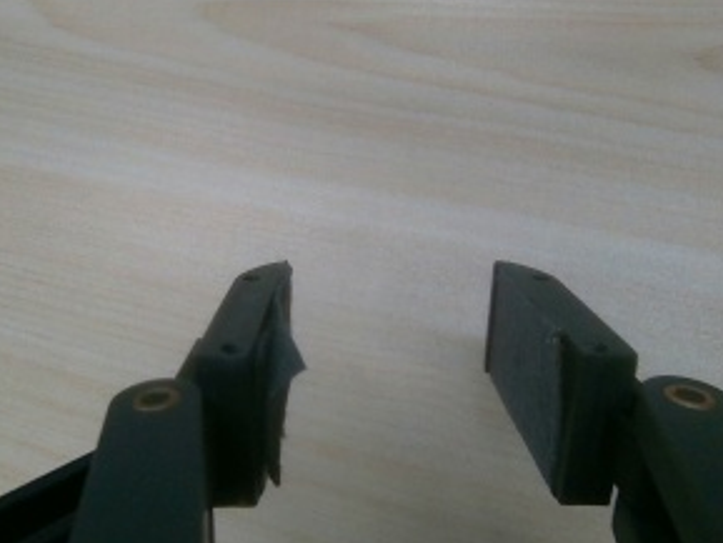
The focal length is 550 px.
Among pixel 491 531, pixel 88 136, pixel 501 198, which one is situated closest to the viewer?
pixel 491 531

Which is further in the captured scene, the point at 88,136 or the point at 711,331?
the point at 88,136

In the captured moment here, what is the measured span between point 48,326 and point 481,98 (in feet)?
0.45

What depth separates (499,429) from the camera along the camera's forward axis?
0.417 ft

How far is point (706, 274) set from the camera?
0.427 ft

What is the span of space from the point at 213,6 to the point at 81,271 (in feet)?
0.31

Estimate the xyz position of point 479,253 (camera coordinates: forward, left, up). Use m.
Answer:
(0.139, -0.030, 0.004)

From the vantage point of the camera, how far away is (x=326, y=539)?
12.6 centimetres

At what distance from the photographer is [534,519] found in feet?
0.40

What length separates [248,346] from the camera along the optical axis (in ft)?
0.24

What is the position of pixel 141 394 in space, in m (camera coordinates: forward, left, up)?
(0.068, 0.028, -0.015)

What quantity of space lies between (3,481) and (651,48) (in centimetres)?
20.8

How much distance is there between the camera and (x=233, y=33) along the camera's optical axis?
0.17 metres

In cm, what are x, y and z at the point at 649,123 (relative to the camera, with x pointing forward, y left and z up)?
(14.2, -7.4, 3.8)

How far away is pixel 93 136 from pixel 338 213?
0.279ft

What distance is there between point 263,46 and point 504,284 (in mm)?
116

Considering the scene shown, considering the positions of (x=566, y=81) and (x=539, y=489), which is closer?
(x=539, y=489)

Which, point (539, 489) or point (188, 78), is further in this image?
point (188, 78)

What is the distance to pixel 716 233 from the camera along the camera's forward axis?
0.13m

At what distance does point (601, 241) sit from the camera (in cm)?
13.6

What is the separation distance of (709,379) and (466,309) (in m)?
0.06

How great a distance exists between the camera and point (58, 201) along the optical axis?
0.16 m

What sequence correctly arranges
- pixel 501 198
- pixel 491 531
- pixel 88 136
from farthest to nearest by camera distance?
pixel 88 136
pixel 501 198
pixel 491 531
